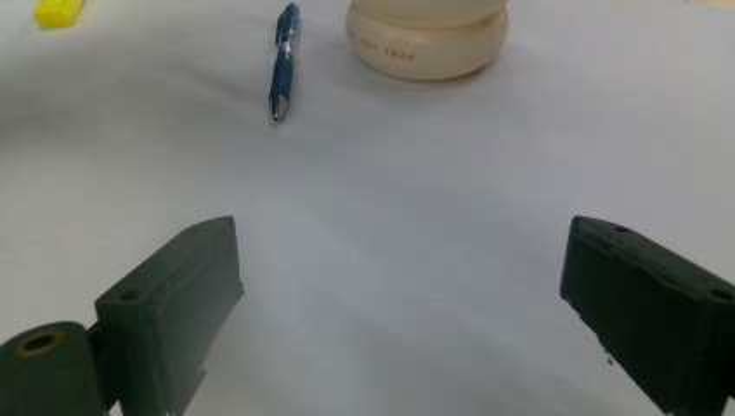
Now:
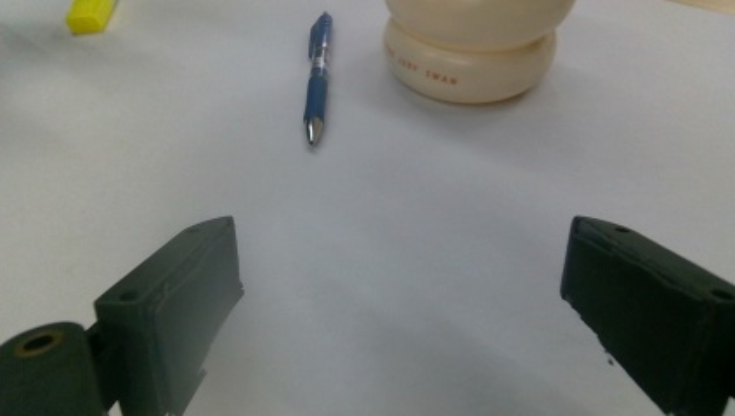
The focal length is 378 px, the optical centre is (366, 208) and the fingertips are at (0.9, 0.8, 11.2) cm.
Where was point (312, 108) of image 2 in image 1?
[277, 89]
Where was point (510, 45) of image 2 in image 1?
[464, 21]
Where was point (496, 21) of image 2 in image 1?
out of view
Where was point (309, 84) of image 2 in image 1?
[275, 66]
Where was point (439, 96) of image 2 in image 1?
[398, 73]
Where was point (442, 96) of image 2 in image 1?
[401, 73]
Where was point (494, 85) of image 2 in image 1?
[452, 61]
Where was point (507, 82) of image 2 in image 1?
[463, 58]
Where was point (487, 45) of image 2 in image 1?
[443, 22]
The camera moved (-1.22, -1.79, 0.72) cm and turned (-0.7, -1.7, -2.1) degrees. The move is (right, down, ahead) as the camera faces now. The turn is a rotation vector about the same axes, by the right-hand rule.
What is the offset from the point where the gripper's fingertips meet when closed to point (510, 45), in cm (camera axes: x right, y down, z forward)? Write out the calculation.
Match in image 1: (464, 21)
Lens distortion: small
Corrected for the turn = (464, 21) rotated by (0.7, 1.7, 2.1) degrees = (484, 18)
Shift in y = 18 − 45 = -27 px
Pixels from centre = 18 − 208 = -190 px
Depth = (focal length × move down − pixels from centre × move ahead) / shift = (378 × (-1.79) − (-190) × 0.72) / (-27) = (-676.62 − (-136.8)) / (-27) = -539.82 / (-27) = 20.0 cm
Right of the camera = (x − centre x) × depth / focal length = (510 − 366) × 20.0 / 378 = 7.6 cm
Down from the camera = (y − centre y) × depth / focal length = (45 − 208) × 20.0 / 378 = -8.6 cm
Offset = (right, down, depth) − fingertips = (7.6, -8.6, 20.0) − (0.9, 0.8, 11.2) = (6.7, -9.4, 8.8) cm
Is that point where the fingertips would close? no
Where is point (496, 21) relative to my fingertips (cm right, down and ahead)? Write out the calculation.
Match in image 1: out of view, so can't triangulate
Depth by eye ≈ 17.8 cm
Right of the camera = (x − centre x) × depth / focal length = (496 − 366) × 17.8 / 378 = 6.1 cm
Down from the camera = (y − centre y) × depth / focal length = (21 − 208) × 17.8 / 378 = -8.8 cm
Offset = (right, down, depth) − fingertips = (6.1, -8.8, 17.8) − (0.9, 0.8, 11.2) = (5.2, -9.6, 6.6) cm
Is that point where the fingertips would close? no
